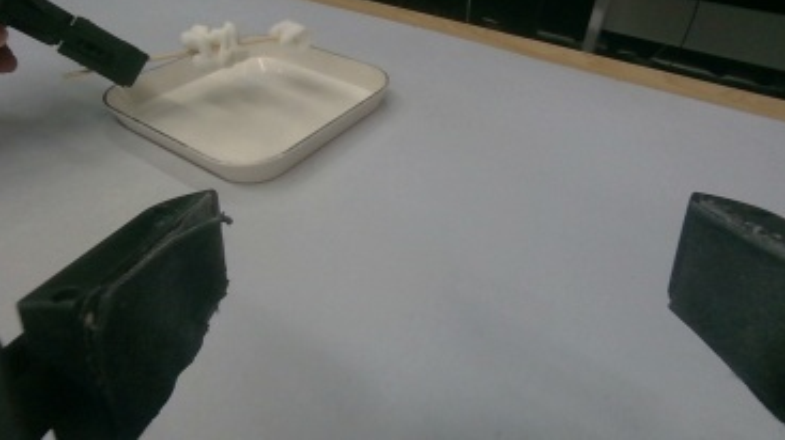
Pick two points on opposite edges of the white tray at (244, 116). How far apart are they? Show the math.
Physical size ≈ 16.1 cm
Opposite edges: (145, 135), (386, 86)
Apparent size = sqrt((386 - 145)^2 + (135 - 86)^2) = 246 px
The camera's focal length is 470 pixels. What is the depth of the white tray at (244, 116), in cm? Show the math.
Distance from the camera = focal length * physical size / apparent size = 470 * 16.1 / 246 = 30.8 cm
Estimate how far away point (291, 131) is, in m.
0.30
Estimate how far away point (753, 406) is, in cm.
17.3
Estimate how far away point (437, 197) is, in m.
0.26
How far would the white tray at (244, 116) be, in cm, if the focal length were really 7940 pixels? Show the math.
Distance from the camera = focal length * physical size / apparent size = 7940 * 16.1 / 246 = 519.7 cm
